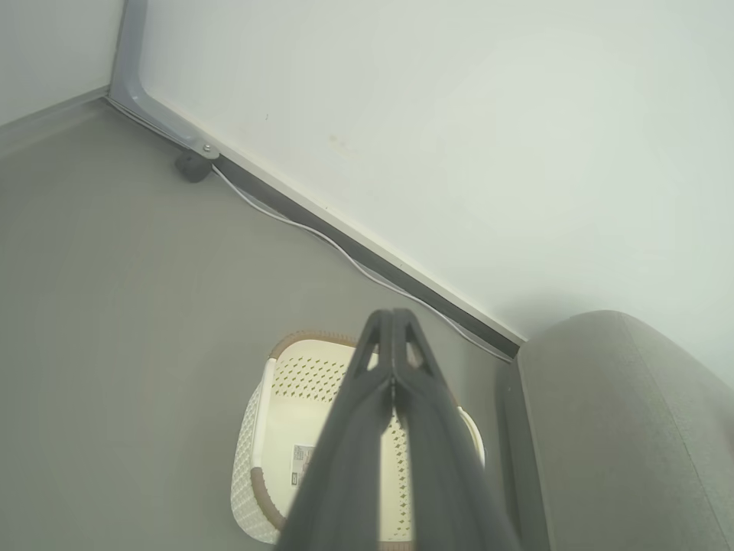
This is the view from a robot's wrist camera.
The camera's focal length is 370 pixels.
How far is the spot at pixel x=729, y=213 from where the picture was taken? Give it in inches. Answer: Roughly 25.7 inches.
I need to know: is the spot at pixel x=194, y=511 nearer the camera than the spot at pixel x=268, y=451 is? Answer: Yes.
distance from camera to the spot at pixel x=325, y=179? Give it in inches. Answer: Roughly 32.0 inches.
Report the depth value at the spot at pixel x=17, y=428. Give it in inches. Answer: Roughly 16.0 inches.
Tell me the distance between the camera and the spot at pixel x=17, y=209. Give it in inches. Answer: Roughly 22.3 inches.
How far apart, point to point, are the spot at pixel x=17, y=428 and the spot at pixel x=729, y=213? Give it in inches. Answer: Roughly 45.8 inches.
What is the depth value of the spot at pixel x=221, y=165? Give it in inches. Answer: Roughly 32.5 inches.
